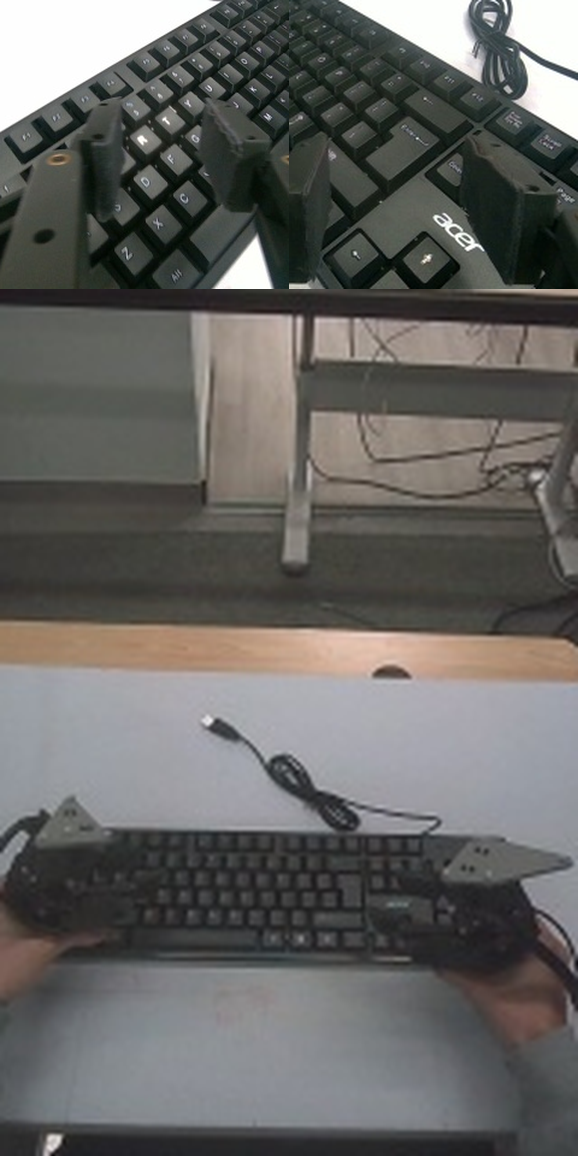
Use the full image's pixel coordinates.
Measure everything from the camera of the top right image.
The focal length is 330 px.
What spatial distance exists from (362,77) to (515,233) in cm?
13.6

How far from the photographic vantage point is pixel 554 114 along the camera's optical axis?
0.206 meters

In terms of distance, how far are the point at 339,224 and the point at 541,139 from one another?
9.8 centimetres

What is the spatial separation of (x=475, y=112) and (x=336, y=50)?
0.095m

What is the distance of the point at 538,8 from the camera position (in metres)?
0.281

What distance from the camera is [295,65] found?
18.8 cm

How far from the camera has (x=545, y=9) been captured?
11.02 inches

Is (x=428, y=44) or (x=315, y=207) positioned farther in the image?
(x=428, y=44)

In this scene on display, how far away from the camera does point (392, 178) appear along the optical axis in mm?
144

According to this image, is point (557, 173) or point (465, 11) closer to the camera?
point (557, 173)

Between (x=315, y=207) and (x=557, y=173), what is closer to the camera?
(x=315, y=207)

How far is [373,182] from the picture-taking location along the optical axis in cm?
14.3

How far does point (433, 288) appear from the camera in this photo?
12.2 cm

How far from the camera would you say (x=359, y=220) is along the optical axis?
5.39 inches

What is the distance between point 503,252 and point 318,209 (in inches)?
1.81

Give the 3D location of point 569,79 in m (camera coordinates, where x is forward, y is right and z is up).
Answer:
(0.226, 0.083, 0.041)

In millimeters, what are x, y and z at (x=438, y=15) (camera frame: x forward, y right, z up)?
(267, 3, 102)
